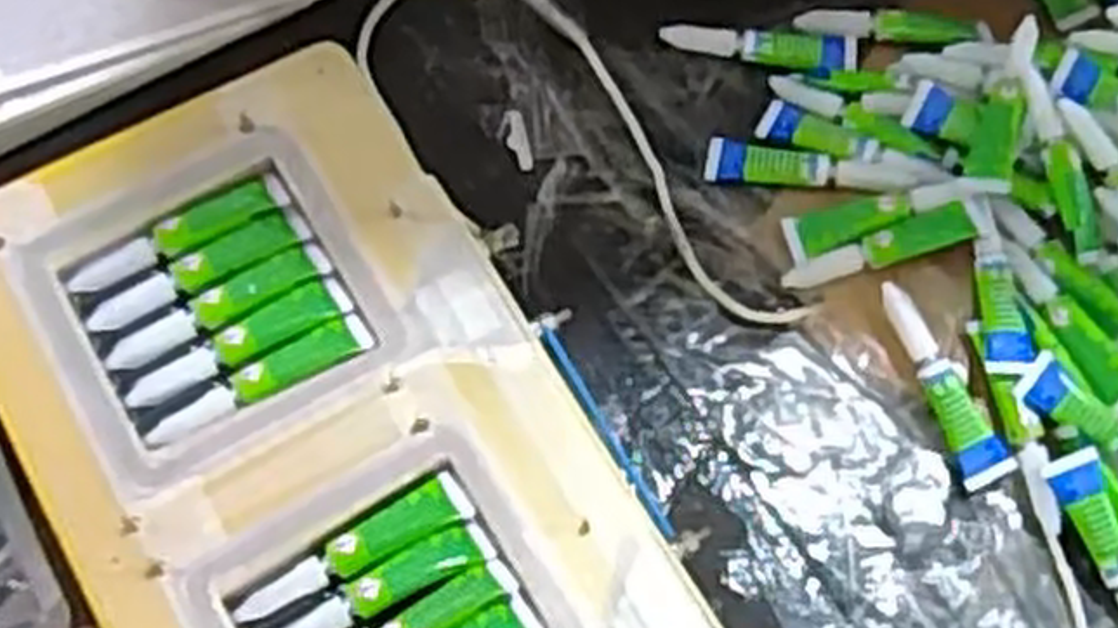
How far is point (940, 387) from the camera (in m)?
0.504
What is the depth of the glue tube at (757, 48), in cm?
57.9
